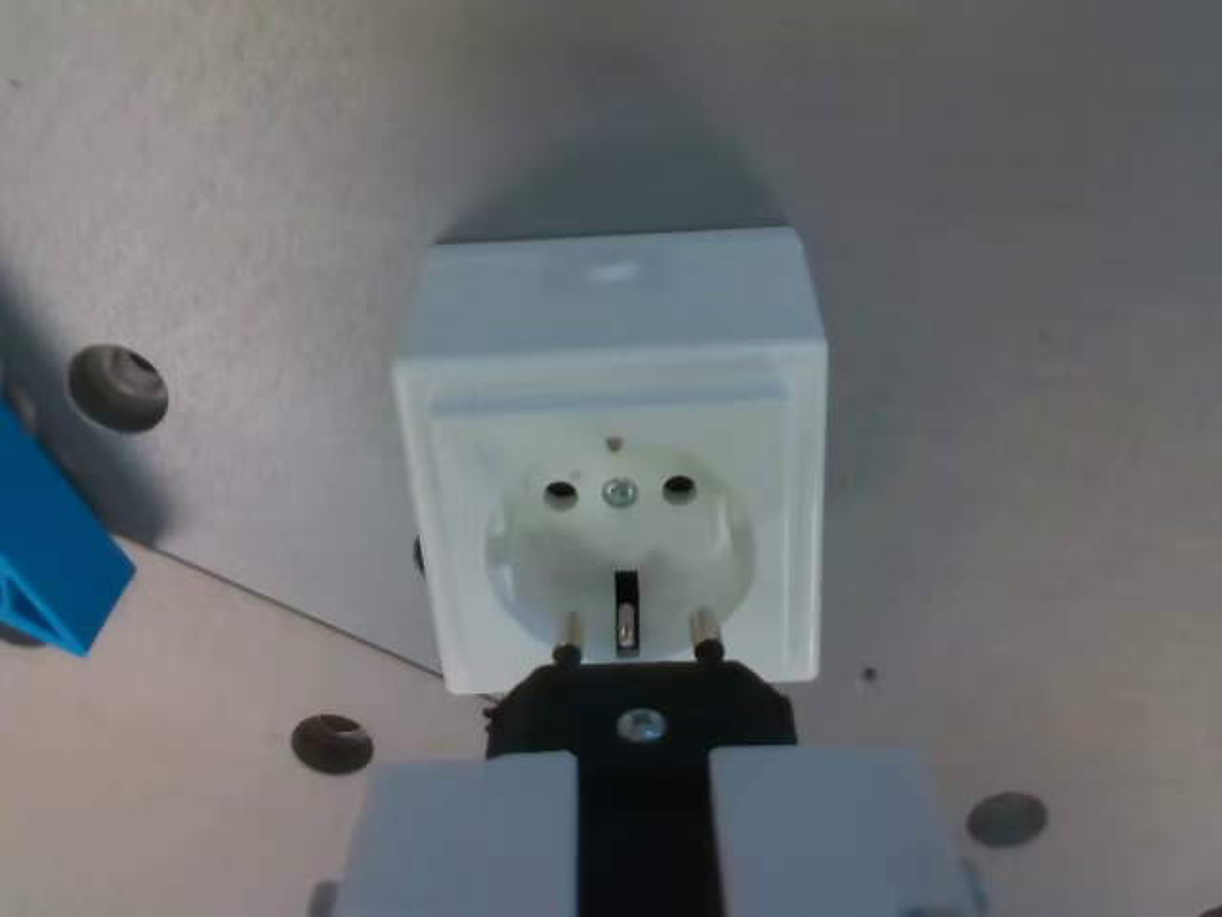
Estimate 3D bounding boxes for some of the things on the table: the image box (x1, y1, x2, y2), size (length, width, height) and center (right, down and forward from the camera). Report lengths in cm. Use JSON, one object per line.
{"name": "white power socket", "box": [393, 229, 827, 693], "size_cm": [5.9, 5.8, 5.0], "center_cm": [0.2, -0.2, 18.8]}

